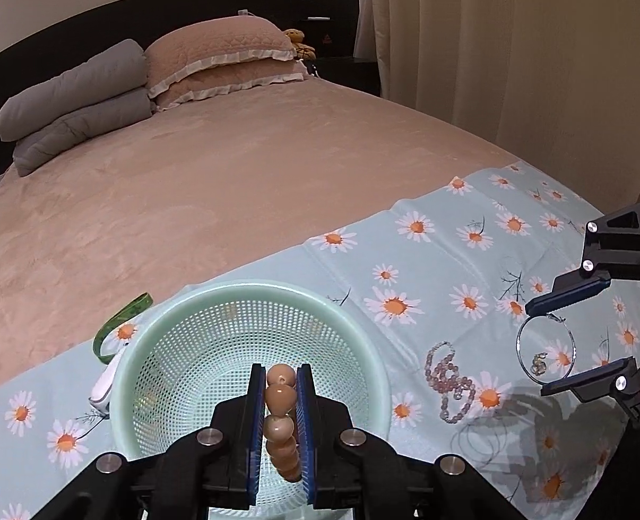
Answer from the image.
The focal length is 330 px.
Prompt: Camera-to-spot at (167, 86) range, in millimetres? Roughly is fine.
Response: The depth of the spot at (167, 86) is 1084 mm.

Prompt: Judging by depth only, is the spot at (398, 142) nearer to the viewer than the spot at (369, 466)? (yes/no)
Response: no

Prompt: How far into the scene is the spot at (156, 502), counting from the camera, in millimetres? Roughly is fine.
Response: From the viewpoint of this photo, the spot at (156, 502) is 46 mm away.

